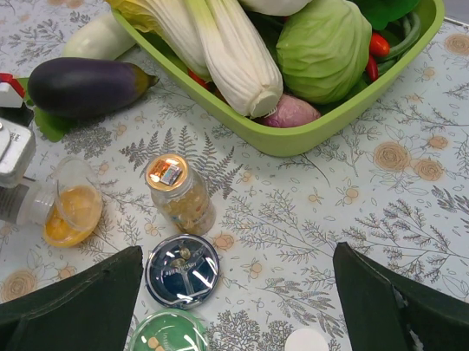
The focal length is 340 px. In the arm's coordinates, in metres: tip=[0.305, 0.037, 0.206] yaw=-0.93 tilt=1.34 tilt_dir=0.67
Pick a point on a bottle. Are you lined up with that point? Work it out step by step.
Bottle: at (178, 189)
Spot straight below the gripper: (261, 322)
Offset right in the image: about -0.063 m
Offset up in the image: about 0.093 m
Image right, in the arm's axes = (cos(yaw), sin(yaw)) = (cos(-0.93), sin(-0.93)) = (0.598, -0.802)
Image up, in the arm's axes = (-sin(yaw), cos(yaw)) = (0.802, 0.598)
Move = offset right * image right + offset up * image up = -0.063 * (0.598, -0.802) + 0.093 * (0.802, 0.598) = (0.037, 0.106) m
Goal = tip + move = (0.305, 0.037) + (0.037, 0.106) = (0.342, 0.143) m
Distance to move = sqrt(0.037^2 + 0.106^2) = 0.112 m
Lined up (within 0.02 m)? 0.112 >= 0.02, so no
